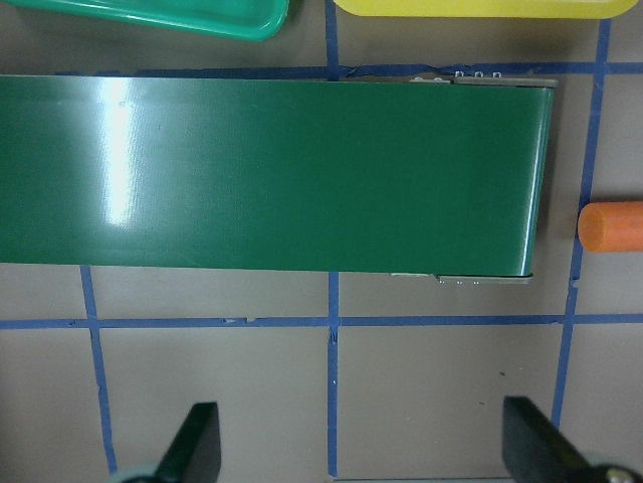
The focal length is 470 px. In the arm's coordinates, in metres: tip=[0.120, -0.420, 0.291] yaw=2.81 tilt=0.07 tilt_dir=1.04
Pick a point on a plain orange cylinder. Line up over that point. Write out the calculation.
Plain orange cylinder: at (610, 226)
Going straight down, the gripper lands at: (342, 262)
Error right in the image ≈ 0.237 m
Error up in the image ≈ 0.017 m
Image right, in the arm's axes = (cos(yaw), sin(yaw)) = (cos(2.81), sin(2.81)) = (-0.946, 0.326)
Image up, in the arm's axes = (-sin(yaw), cos(yaw)) = (-0.326, -0.946)
Move = error right × image right + error up × image up = 0.237 × (-0.946, 0.326) + 0.017 × (-0.326, -0.946) = (-0.230, 0.061) m
New position = tip + move = (0.120, -0.420) + (-0.230, 0.061) = (-0.110, -0.359) m
Distance to move = √((-0.230)² + 0.061²) = 0.238 m
Lined up to begin with (within 0.02 m)? 0.238 ≥ 0.02, so no
